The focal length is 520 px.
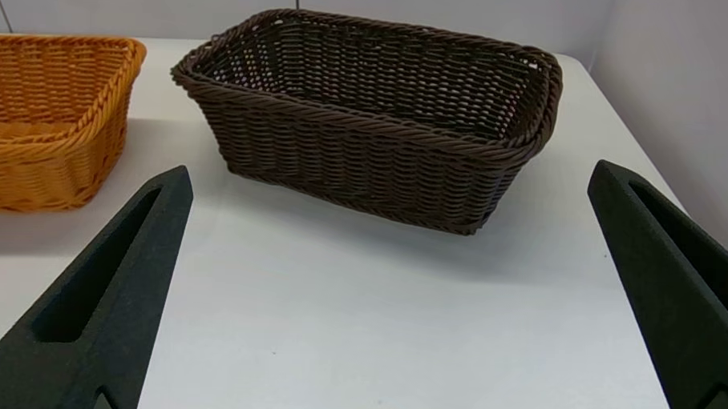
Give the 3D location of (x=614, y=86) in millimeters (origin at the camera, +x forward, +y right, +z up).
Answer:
(639, 303, 144)

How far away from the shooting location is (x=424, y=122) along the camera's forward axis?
51.2cm

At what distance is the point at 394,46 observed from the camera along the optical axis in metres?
0.482

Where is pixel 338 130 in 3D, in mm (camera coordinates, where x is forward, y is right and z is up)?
(352, -18, 51)

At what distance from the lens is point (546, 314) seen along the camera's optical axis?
33.5cm

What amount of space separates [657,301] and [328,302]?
25.6cm

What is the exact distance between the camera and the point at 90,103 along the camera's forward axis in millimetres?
486

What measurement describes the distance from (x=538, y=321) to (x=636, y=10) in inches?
17.41

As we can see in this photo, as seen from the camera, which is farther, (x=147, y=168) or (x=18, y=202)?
(x=147, y=168)

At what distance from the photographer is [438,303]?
0.339m

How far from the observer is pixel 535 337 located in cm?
32.1

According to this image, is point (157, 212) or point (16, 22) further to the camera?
point (16, 22)

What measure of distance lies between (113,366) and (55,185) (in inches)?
13.77

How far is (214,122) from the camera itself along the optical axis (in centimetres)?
40.3

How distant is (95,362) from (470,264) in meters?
0.316

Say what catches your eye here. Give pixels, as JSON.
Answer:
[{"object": "dark basket", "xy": [374, 114]}]

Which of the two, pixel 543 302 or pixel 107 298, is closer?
pixel 107 298

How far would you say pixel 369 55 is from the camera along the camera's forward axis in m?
0.495
